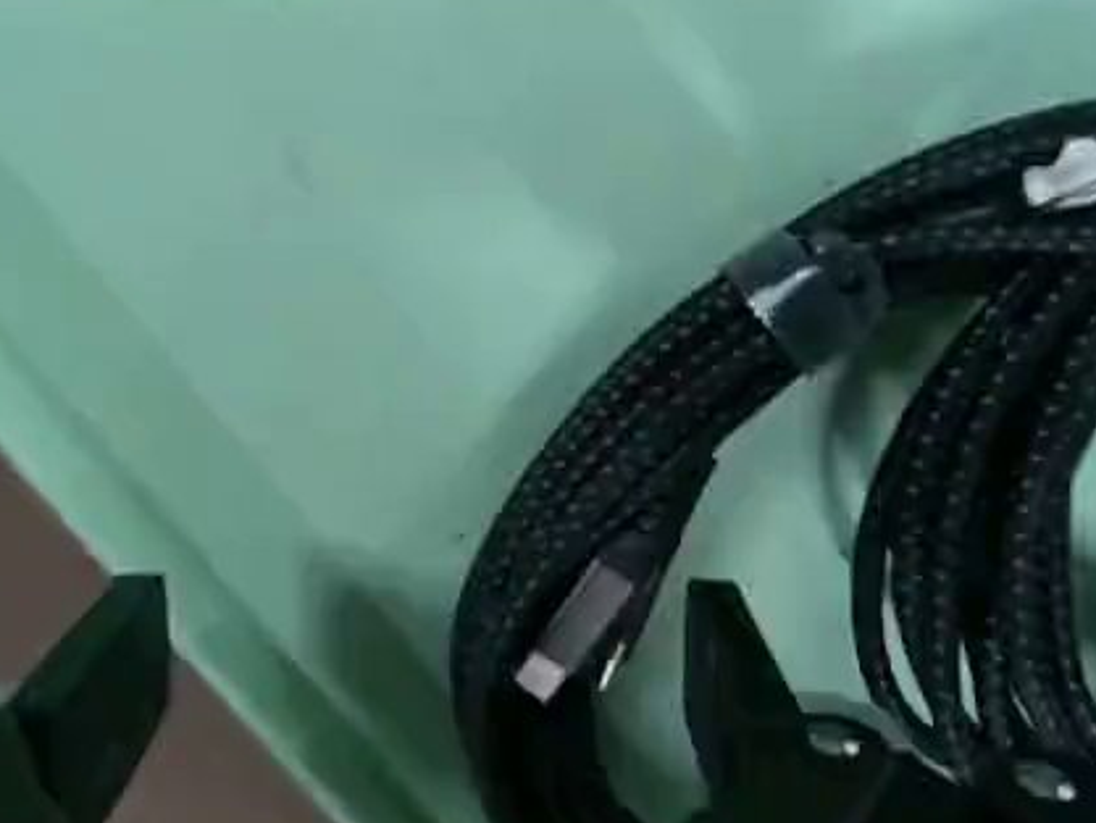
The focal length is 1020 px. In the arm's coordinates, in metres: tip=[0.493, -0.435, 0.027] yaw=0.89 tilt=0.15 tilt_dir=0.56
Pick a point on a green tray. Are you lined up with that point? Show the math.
Green tray: at (266, 35)
Where the gripper would land: (418, 521)
Error right in the image: about -0.024 m
Error up in the image: about 0.086 m
Image right, in the arm's axes = (cos(yaw), sin(yaw)) = (cos(0.89), sin(0.89)) = (0.629, 0.777)
Image up, in the arm's axes = (-sin(yaw), cos(yaw)) = (-0.777, 0.629)
Move = error right * image right + error up * image up = -0.024 * (0.629, 0.777) + 0.086 * (-0.777, 0.629) = (-0.082, 0.035) m
Goal = tip + move = (0.493, -0.435) + (-0.082, 0.035) = (0.411, -0.400) m
Distance to move = sqrt((-0.082)^2 + 0.035^2) = 0.089 m
Lined up (within 0.02 m)? 0.089 >= 0.02, so no
